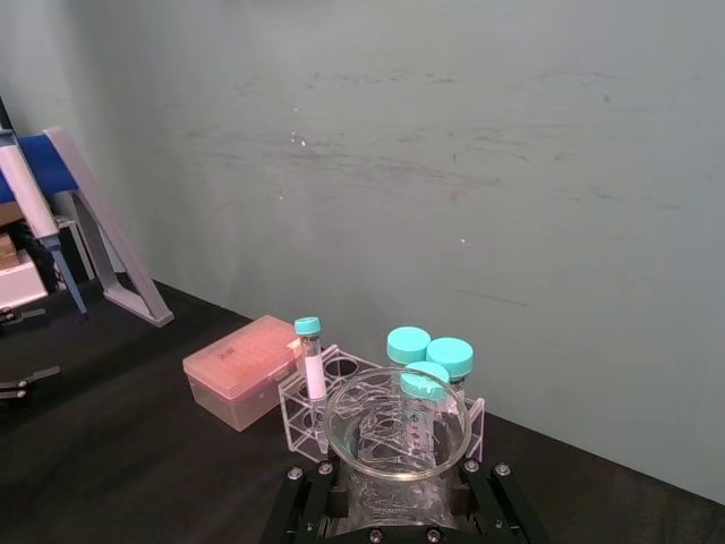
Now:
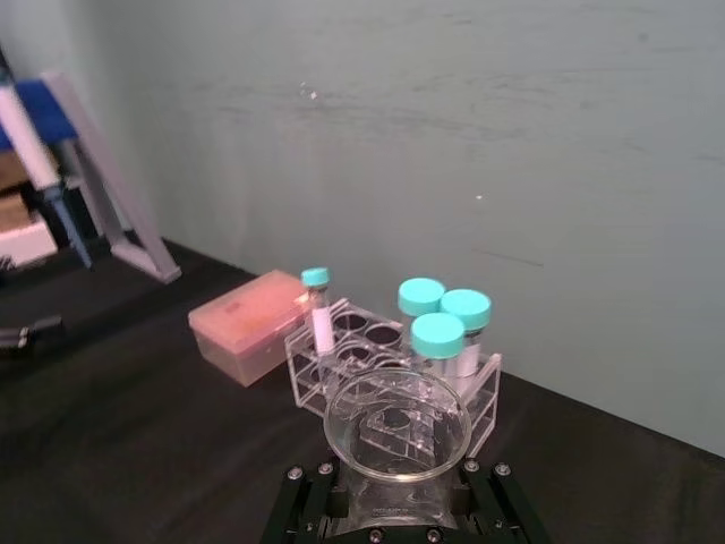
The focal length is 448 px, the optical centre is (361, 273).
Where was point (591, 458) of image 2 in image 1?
[574, 498]
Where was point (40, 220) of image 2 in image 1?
[28, 260]
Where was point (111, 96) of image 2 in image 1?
[105, 141]
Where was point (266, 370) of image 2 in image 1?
[259, 414]
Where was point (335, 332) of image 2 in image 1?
[327, 378]
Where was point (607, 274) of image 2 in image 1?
[587, 314]
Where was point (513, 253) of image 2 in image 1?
[497, 293]
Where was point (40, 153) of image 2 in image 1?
[41, 205]
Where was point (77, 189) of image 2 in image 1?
[67, 229]
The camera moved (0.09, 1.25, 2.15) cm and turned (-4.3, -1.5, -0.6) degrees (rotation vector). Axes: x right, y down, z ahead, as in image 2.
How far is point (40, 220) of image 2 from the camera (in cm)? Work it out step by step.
In image 1: (28, 260)
Lens distortion: small
Corrected for the turn = (28, 260) rotated by (4.3, 1.5, 0.6) degrees = (45, 223)
Shift in x = 45 - 40 = 5 px, too small to triangulate
Estimated depth ≈ 157.3 cm
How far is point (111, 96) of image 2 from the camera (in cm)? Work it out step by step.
In image 1: (105, 141)
Lens distortion: small
Corrected for the turn = (105, 141) rotated by (4.3, 1.5, 0.6) degrees = (116, 103)
Shift in y = 103 - 96 = 7 px, too small to triangulate
Estimated depth ≈ 125.0 cm
